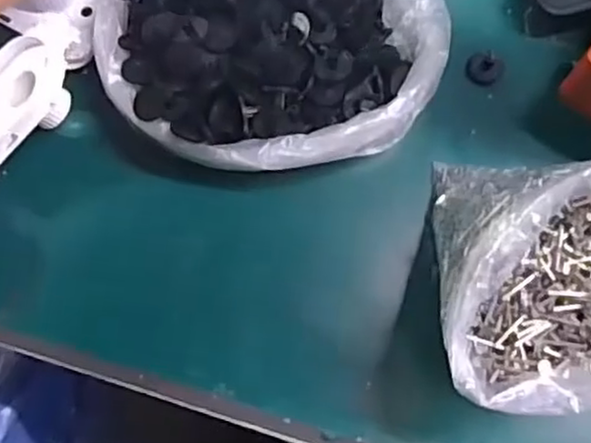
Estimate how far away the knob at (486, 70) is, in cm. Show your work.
Endpoints: (465, 68), (504, 68)
Actual span ≈ 2.4 cm
Span in the image = 504 − 465 = 39 px
Focal length ≈ 690 px
Distance from the camera = focal length × actual span ÷ span in the image = 690 × 2.4 ÷ 39 = 42.5 cm
